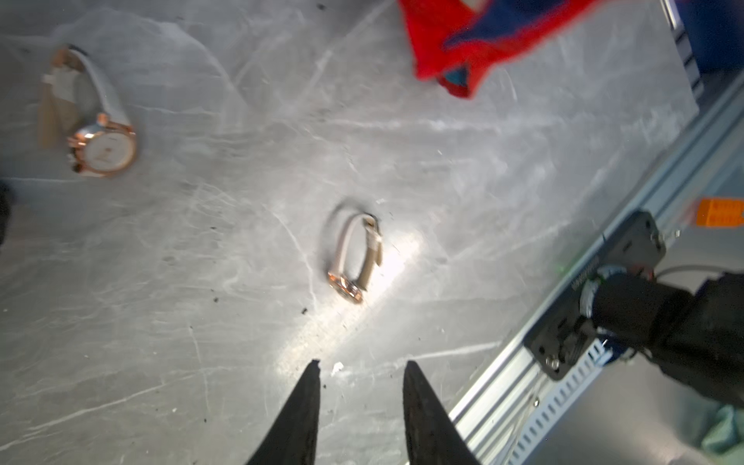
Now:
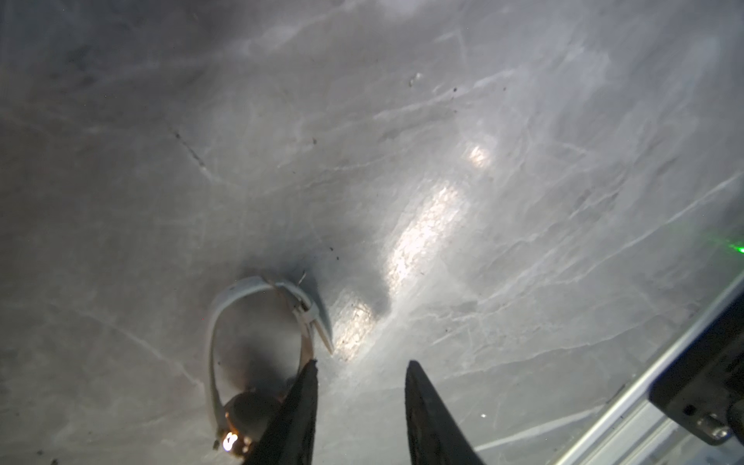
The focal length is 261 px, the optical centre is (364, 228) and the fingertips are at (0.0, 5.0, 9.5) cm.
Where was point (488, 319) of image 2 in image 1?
[450, 270]
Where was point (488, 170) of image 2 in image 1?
[460, 196]
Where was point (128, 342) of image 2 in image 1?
[287, 235]
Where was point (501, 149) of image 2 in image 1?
[465, 188]
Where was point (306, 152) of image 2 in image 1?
[391, 169]
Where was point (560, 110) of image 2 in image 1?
[489, 179]
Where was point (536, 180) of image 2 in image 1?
[477, 206]
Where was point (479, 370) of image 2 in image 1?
[443, 299]
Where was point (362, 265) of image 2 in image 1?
[401, 225]
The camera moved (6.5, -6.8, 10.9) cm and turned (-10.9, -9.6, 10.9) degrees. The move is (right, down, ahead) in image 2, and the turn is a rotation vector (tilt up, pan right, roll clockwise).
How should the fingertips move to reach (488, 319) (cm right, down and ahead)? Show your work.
In image 1: (450, 270)
Lens distortion: small
Corrected for the turn = (450, 270) rotated by (10.9, 9.6, -10.9) degrees = (503, 199)
Shift in y = 199 - 319 = -120 px
Pixels from centre = 199 - 228 = -29 px
Depth = (focal length * move down - pixels from centre * move ahead) / shift = (261 * (-6.8) - (-29) * 10.9) / (-120) = (-1774.8 - (-316.1)) / (-120) = -1458.7 / (-120) = 12.2 cm
Right of the camera: about 5.8 cm
Down from the camera: about 3.9 cm
Offset = (right, down, depth) - fingertips = (5.8, 3.9, 12.2) - (0.0, 5.0, 9.5) = (5.8, -1.1, 2.7) cm
If I closed now, would that point be between the fingertips? no
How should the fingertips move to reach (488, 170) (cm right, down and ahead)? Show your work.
In image 1: (460, 196)
Lens distortion: small
Corrected for the turn = (460, 196) rotated by (10.9, 9.6, -10.9) degrees = (506, 114)
Shift in y = 114 - 170 = -56 px
Pixels from centre = 114 - 228 = -114 px
Depth = (focal length * move down - pixels from centre * move ahead) / shift = (261 * (-6.8) - (-114) * 10.9) / (-56) = (-1774.8 - (-1242.6)) / (-56) = -532.2 / (-56) = 9.5 cm
Right of the camera = (x - centre x) * depth / focal length = (488 - 364) * 9.5 / 261 = 4.5 cm
Down from the camera = (y - centre y) * depth / focal length = (170 - 228) * 9.5 / 261 = -2.1 cm
Offset = (right, down, depth) - fingertips = (4.5, -2.1, 9.5) - (0.0, 5.0, 9.5) = (4.5, -7.1, 0.0) cm
If I closed now, would that point be between the fingertips? no
